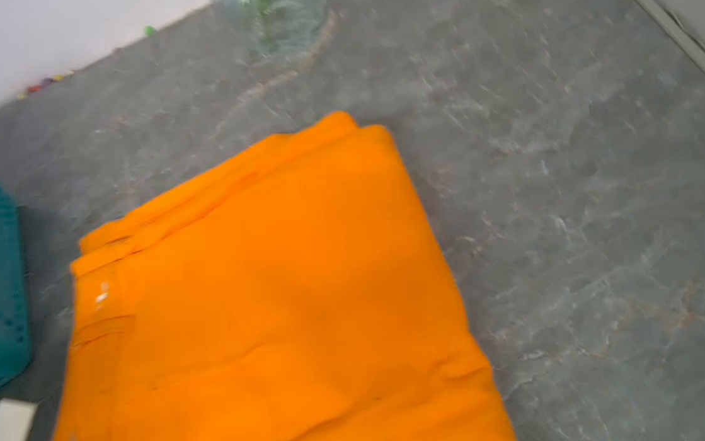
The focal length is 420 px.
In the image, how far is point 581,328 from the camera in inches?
11.31

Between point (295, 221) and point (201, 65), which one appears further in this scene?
point (201, 65)

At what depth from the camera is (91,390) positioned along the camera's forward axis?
27.5 cm

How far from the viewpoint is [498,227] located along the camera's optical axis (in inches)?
12.75

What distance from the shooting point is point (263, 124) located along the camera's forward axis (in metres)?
0.403

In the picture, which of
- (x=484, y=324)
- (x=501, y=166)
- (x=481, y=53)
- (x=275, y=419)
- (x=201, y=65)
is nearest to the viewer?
(x=275, y=419)

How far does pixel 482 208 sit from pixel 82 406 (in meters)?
0.321

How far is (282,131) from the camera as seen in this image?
0.396 m

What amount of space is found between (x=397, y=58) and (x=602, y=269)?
0.767 feet

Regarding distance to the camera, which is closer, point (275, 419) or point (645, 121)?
point (275, 419)

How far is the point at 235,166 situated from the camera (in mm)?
354

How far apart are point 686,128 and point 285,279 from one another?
11.60 inches

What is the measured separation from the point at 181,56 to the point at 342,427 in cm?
41.1

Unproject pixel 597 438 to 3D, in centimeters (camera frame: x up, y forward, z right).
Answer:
(-11.6, 26.0, 13.6)

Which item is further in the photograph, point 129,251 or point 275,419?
point 129,251

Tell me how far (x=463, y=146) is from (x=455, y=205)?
0.166 ft

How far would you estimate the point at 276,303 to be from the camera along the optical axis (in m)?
0.285

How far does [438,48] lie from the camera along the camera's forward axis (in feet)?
1.345

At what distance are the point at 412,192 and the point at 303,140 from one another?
99 millimetres

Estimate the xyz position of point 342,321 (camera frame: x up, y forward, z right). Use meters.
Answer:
(-0.062, 0.275, -0.008)

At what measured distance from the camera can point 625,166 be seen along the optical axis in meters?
0.332

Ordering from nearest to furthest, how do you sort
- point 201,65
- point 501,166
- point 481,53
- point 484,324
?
point 484,324, point 501,166, point 481,53, point 201,65

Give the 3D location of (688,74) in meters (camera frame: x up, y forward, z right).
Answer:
(0.097, 0.359, 0.238)
